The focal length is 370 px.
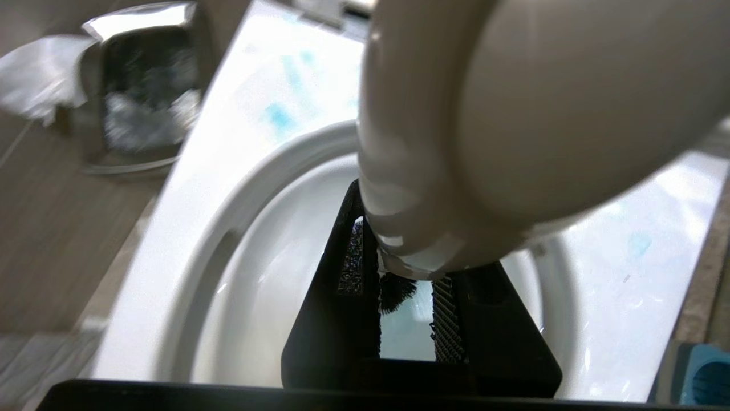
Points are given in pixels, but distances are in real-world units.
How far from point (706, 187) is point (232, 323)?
0.400 metres

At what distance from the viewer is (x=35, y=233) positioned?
1.774 ft

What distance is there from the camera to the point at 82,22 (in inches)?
19.02

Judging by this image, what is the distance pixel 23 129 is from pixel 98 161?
0.457 feet

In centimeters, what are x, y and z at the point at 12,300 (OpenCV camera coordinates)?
(-54.1, 14.6, 55.4)

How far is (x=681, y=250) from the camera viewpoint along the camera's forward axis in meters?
0.256

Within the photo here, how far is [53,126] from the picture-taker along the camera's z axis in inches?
19.78

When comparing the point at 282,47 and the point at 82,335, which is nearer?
the point at 282,47

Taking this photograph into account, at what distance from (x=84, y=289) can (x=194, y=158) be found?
1.881 feet

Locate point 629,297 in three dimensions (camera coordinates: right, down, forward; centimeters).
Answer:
(18.3, 6.4, 25.2)

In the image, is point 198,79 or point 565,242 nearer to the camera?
point 565,242

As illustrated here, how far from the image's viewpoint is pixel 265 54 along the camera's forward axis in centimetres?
30.2

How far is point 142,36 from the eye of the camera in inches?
18.84

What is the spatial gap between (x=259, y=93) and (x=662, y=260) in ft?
1.068

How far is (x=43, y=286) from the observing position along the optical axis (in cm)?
59.1

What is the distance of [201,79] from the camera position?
1.514 ft

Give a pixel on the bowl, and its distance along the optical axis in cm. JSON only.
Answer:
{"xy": [259, 305], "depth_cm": 36.8}

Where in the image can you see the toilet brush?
[512,108]

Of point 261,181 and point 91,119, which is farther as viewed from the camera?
point 91,119
